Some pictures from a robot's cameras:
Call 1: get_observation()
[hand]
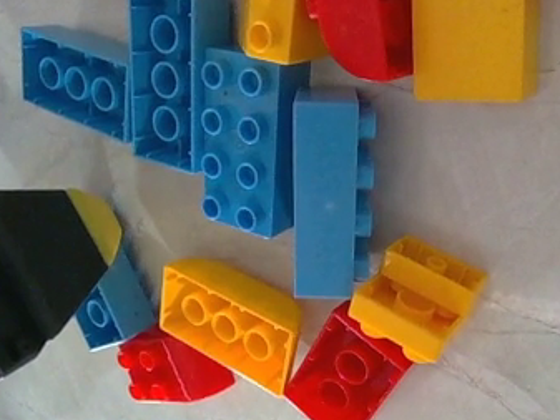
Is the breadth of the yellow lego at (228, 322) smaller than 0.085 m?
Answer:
Yes
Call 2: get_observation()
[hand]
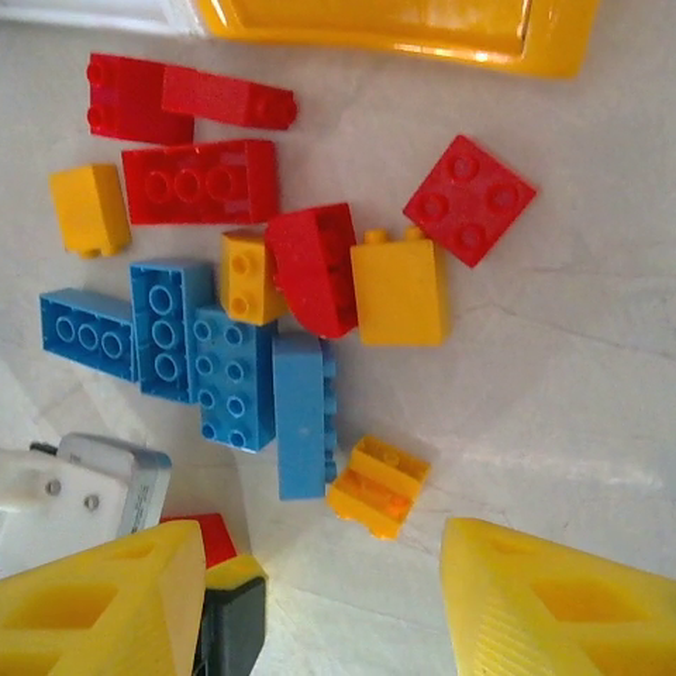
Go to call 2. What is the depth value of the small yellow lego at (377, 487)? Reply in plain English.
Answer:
Measured from the camera, the small yellow lego at (377, 487) is 0.226 m away.
